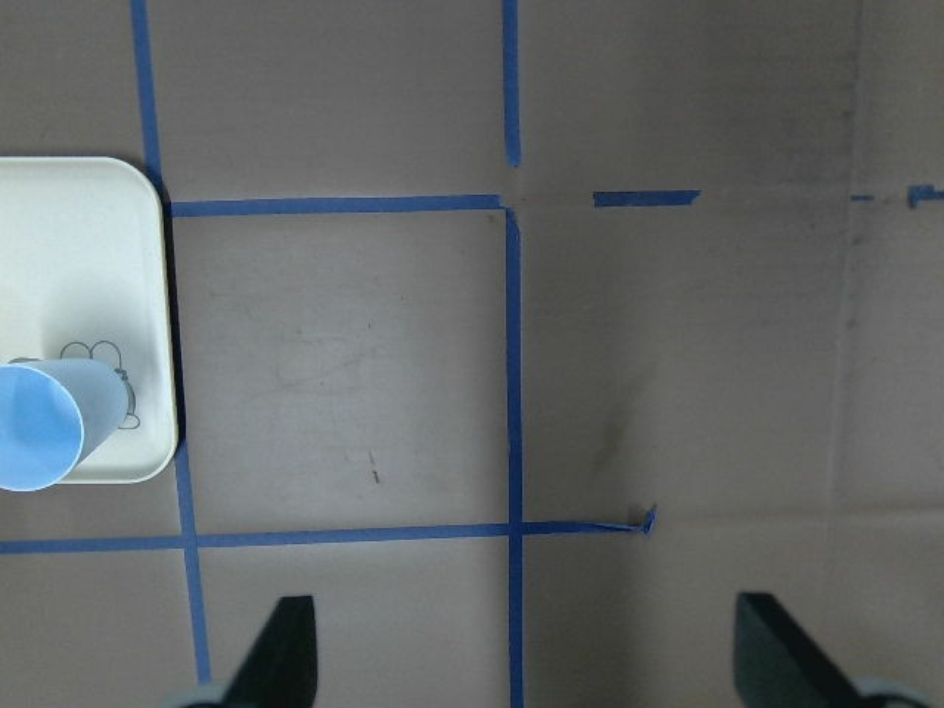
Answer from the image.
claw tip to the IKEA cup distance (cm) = 34.6
